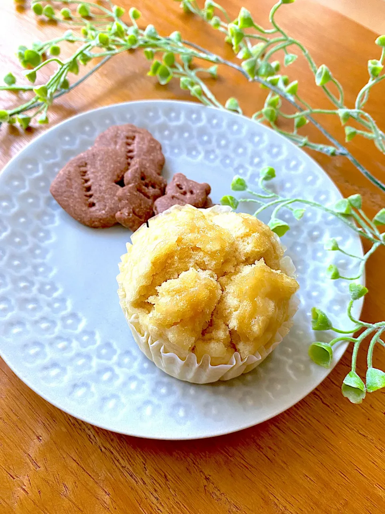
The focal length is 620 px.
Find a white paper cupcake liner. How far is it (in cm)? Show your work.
Pixel: (191, 362)
Opposite edges: (146, 356), (296, 310)
Size in pixels = √((296 - 146)² + (356 - 310)²) = 157 px
Actual size ≈ 6.3 cm
Distance = focal length × actual size / size in pixels = 620 × 6.3 / 157 = 24.9 cm
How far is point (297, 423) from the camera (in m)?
0.251
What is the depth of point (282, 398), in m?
0.245
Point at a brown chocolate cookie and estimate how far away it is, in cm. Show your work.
Pixel: (92, 186)
Opposite edges: (76, 219), (108, 148)
Size in pixels = √((108 - 76)² + (219 - 148)²) = 78 px
Actual size ≈ 3.8 cm
Distance = focal length × actual size / size in pixels = 620 × 3.8 / 78 = 30.2 cm
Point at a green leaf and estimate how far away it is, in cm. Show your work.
Pixel: (353, 388)
Opposite edges: (349, 372), (357, 403)
Size in pixels = √((357 - 349)² + (403 - 372)²) = 32 px
Actual size ≈ 1.3 cm
Distance = focal length × actual size / size in pixels = 620 × 1.3 / 32 = 25.2 cm
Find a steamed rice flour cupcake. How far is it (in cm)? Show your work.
Pixel: (207, 291)
Opposite edges: (134, 233), (274, 347)
Size in pixels = √((274 - 134)² + (347 - 233)²) = 181 px
Actual size ≈ 7.0 cm
Distance = focal length × actual size / size in pixels = 620 × 7.0 / 181 = 24.0 cm
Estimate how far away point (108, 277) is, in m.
0.281
